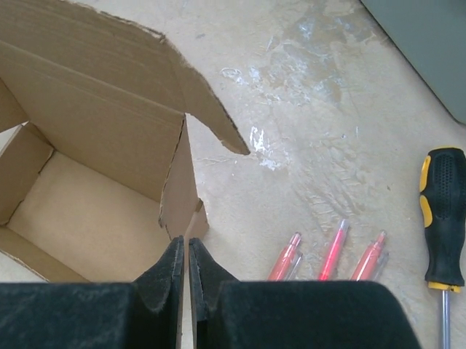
- With col = int(2 * x / width), which index would the plain brown thin-cardboard paper box at (49, 63) get, column 1 or column 0?
[A] column 1
[B] column 0
- B
- Measuring the gap starting at the black-and-yellow-handled screwdriver at (445, 185) and ending at the gripper, which direction would the ruler point, from the camera's view, right or left?
[A] right
[B] left
- B
- To grab the black-and-yellow-handled screwdriver at (445, 185), should the operator jog the gripper to the left or right, as seen in the camera image?
[A] left
[B] right
- B
